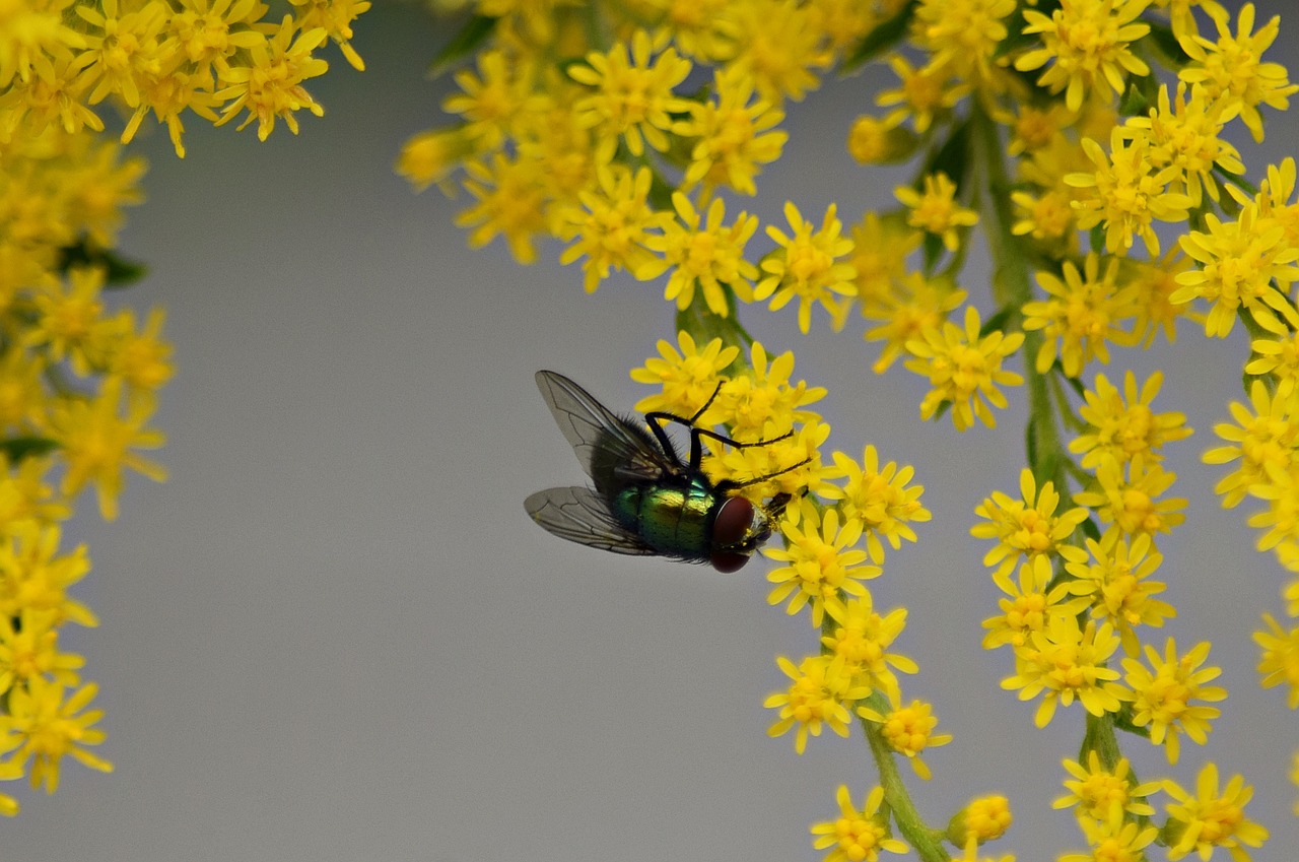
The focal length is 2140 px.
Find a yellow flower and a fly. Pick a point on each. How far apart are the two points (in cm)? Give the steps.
Yellow flower: pixel (105, 444), depth ≈ 8.9 cm
Fly: pixel (648, 485), depth ≈ 8.3 cm
Offset in the image plane ≈ 2.3 cm
Depth offset = 8.9 - 8.3 = 0.6 cm
Distance = √(offset in the image plane² + depth offset²) = √(2.3² + 0.6²) = 2.4 cm
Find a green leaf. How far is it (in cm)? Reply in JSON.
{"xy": [101, 260], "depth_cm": 8.9}
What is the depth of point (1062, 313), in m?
0.079
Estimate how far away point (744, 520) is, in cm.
7.8
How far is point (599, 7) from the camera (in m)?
0.085
